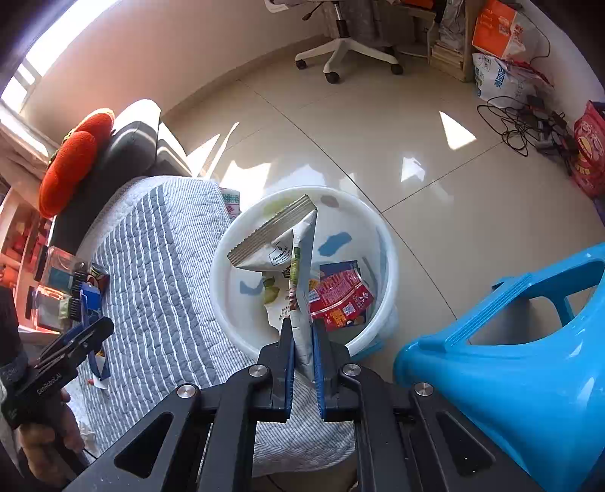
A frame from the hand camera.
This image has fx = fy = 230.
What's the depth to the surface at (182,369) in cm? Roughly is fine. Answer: The surface at (182,369) has a depth from the camera of 25 cm.
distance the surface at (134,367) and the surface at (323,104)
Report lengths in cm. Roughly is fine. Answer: The straight-line distance between the surface at (134,367) and the surface at (323,104) is 101 cm.
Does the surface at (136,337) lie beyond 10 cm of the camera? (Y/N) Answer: Y
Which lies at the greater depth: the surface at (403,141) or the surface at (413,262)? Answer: Comparing the surface at (413,262) and the surface at (403,141), the more distant object is the surface at (403,141).
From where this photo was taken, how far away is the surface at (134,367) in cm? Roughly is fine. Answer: Along the camera's viewing axis, the surface at (134,367) is 28 cm out.
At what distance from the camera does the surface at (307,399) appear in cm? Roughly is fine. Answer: The surface at (307,399) lies at roughly 24 cm from the camera.
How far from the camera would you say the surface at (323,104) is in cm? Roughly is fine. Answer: From the lens, the surface at (323,104) is about 77 cm away.
